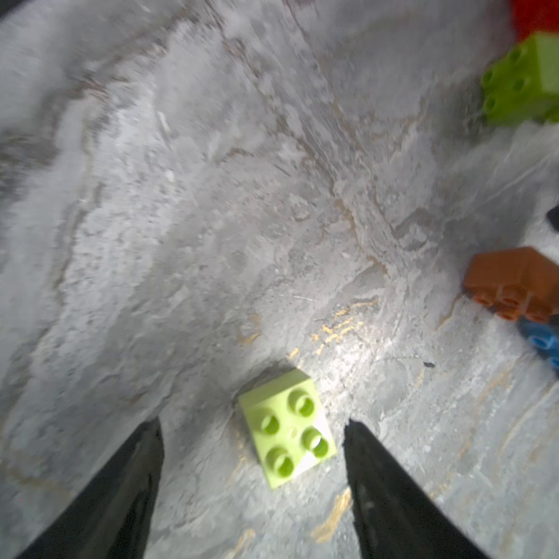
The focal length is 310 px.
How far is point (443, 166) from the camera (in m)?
0.175
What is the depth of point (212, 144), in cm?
15.2
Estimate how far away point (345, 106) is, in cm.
16.7
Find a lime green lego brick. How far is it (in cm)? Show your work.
Pixel: (286, 427)
Edges: (252, 441), (323, 413)
Apparent span = √((323 − 252)² + (441 − 413)²) = 76 px
Real span ≈ 3.1 cm
Distance from the camera = focal length × real span ÷ apparent span = 310 × 3.1 ÷ 76 = 12.6 cm
